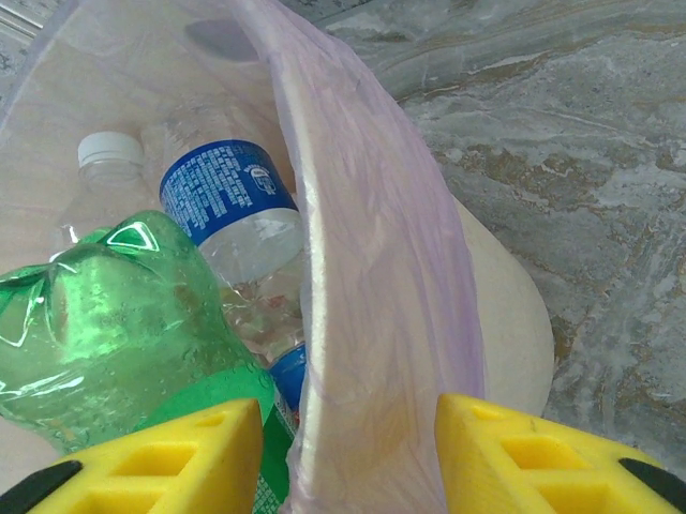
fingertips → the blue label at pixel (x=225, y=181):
11.8 cm
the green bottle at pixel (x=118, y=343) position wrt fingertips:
Left 6.3 cm, up 0.2 cm and forward 2.5 cm
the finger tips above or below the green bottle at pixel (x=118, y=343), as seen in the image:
Below
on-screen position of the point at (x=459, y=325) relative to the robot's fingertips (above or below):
Above
